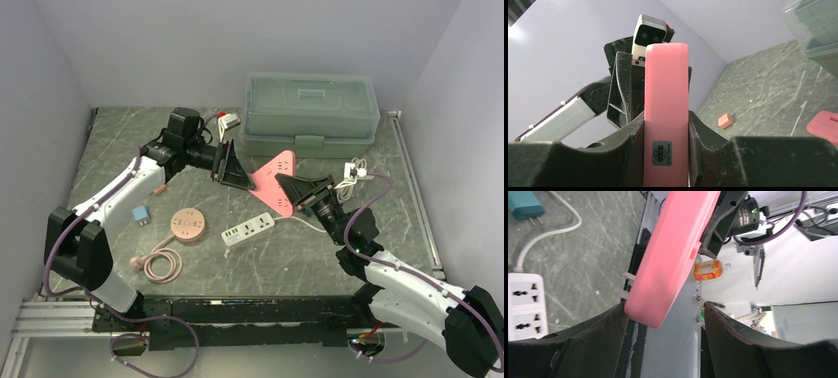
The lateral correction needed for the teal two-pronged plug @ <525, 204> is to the left.
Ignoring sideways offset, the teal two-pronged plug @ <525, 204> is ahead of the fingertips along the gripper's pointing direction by 7.7 in.
